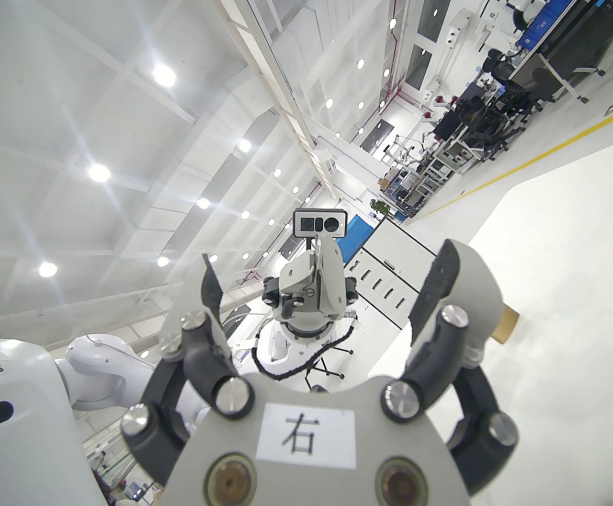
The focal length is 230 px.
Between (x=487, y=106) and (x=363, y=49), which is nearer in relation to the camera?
(x=487, y=106)

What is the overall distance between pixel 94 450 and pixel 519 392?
6392 millimetres

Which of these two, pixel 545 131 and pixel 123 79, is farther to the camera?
pixel 545 131

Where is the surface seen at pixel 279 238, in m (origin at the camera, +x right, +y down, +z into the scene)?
(-0.858, 0.023, 6.553)

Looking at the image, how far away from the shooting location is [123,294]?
12.416 feet

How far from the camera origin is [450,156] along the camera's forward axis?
175.51 inches

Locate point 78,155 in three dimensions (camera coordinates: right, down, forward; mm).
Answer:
(-2539, -885, 2282)

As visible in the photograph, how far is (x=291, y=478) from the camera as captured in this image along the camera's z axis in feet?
0.141

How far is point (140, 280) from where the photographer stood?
13.104 feet

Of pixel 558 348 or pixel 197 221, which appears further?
pixel 197 221

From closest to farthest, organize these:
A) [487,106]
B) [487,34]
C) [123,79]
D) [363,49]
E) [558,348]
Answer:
[558,348] → [123,79] → [487,34] → [487,106] → [363,49]

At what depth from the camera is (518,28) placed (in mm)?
2403

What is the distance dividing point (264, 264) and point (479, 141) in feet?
18.250

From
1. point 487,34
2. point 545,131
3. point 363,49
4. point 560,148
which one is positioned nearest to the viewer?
point 560,148

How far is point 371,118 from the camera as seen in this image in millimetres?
5901

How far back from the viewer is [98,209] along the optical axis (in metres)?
2.792

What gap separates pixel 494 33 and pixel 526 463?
15.159 feet

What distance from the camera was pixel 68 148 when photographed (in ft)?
7.120

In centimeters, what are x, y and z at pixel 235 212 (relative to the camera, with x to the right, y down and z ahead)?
(-161.7, -55.9, 493.6)

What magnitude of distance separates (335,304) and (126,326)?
5.796m

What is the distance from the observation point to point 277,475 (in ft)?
0.142

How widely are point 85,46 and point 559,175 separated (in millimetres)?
3304

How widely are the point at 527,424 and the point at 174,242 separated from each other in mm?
4855
